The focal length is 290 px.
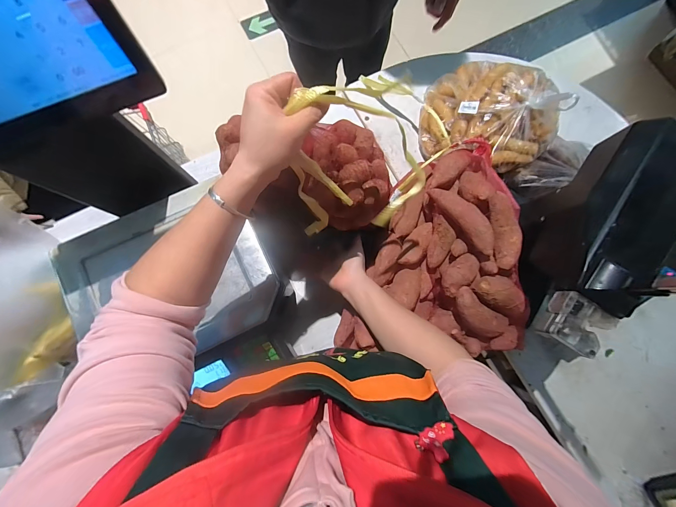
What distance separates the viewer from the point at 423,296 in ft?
1.868

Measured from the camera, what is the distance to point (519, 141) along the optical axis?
62.4cm

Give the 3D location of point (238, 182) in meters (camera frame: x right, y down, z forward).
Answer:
(-0.104, -0.074, 0.306)

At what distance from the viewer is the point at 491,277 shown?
496 millimetres

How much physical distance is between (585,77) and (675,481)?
6.351ft

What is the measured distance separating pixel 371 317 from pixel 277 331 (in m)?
0.203

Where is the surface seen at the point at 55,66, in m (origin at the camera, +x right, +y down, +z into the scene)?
(-0.272, -0.179, 0.282)

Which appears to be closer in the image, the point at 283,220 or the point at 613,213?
the point at 613,213

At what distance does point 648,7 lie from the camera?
5.442 ft

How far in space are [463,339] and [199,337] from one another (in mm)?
468

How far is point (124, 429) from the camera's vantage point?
0.693 ft

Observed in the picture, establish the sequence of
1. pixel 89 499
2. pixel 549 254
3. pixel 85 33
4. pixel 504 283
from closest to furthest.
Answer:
pixel 89 499 → pixel 85 33 → pixel 549 254 → pixel 504 283

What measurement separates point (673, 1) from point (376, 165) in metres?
2.487

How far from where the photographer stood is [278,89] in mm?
293

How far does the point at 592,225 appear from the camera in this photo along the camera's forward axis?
36.2 cm

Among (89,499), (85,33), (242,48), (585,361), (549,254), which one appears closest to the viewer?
(89,499)

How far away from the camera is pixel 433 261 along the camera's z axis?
0.548 m

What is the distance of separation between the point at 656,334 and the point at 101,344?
0.962 m

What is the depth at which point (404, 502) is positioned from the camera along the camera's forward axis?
0.178 metres

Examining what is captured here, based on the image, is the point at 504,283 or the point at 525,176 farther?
the point at 525,176

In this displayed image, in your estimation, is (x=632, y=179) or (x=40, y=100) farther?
(x=632, y=179)

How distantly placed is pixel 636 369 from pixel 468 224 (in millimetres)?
523

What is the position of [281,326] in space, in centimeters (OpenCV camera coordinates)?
(-11.3, 14.5, 58.6)
